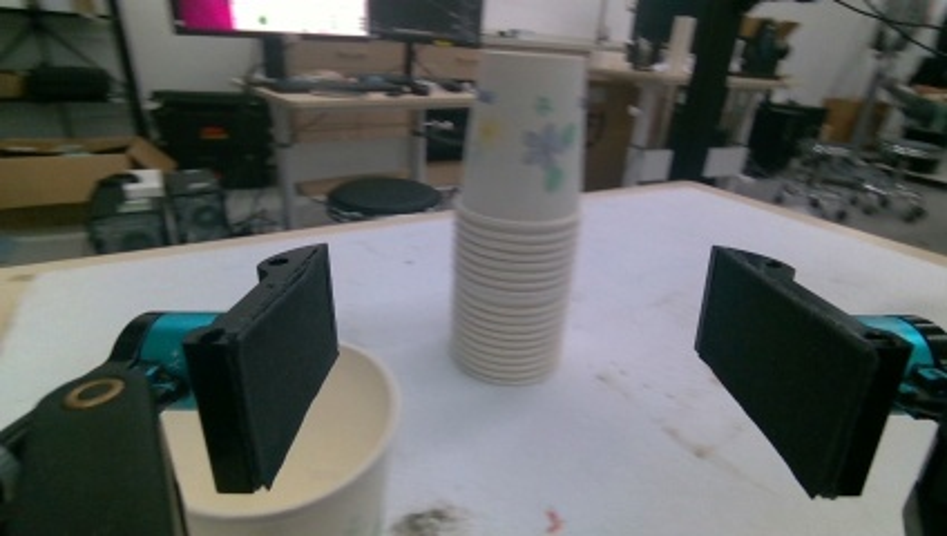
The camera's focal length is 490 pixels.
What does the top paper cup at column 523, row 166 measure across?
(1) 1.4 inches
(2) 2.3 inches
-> 2
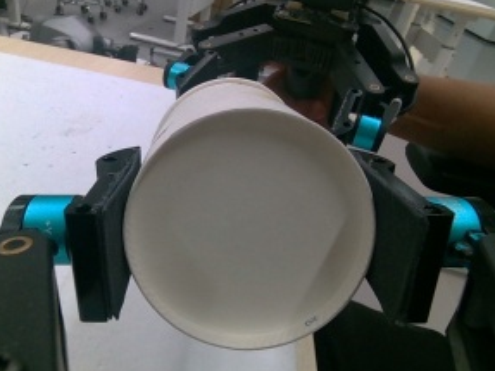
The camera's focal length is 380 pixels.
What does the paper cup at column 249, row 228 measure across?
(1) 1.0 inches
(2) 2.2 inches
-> 2
